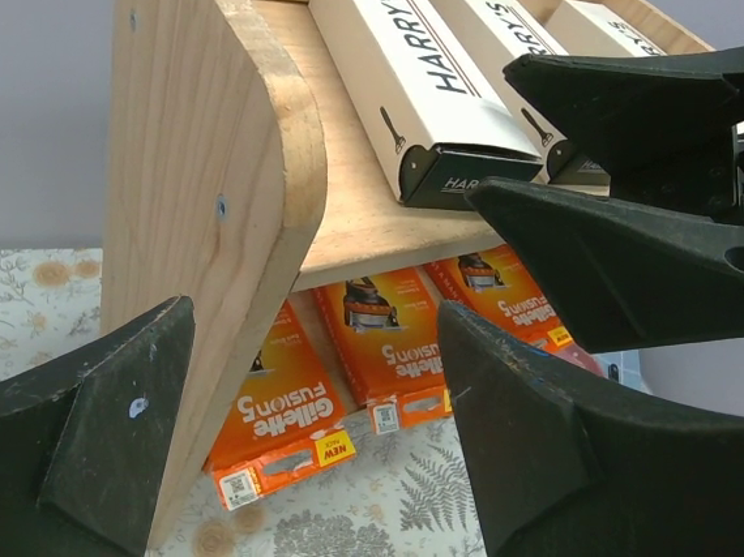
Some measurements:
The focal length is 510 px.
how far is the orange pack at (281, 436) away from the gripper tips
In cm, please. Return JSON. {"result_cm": 21.0}
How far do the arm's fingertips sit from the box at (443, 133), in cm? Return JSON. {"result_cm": 9.1}
